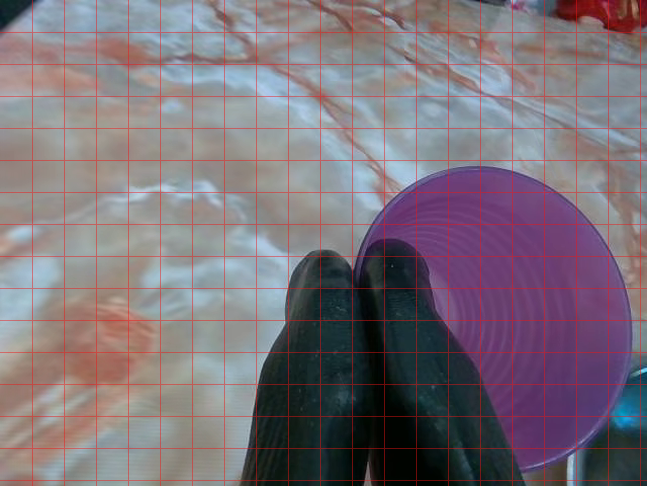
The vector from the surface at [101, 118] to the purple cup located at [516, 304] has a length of 29.3 cm.
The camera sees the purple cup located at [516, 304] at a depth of 13.5 cm.
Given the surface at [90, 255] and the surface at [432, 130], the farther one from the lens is the surface at [432, 130].
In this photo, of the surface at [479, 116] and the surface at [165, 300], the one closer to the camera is the surface at [165, 300].
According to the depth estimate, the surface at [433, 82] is 42.9 cm from the camera.
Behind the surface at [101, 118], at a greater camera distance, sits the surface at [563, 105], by 16.4 cm.
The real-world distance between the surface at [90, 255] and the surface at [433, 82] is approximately 36.5 cm.
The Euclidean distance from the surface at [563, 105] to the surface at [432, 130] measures 20.1 cm.
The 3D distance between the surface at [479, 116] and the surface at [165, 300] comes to 33.6 cm.
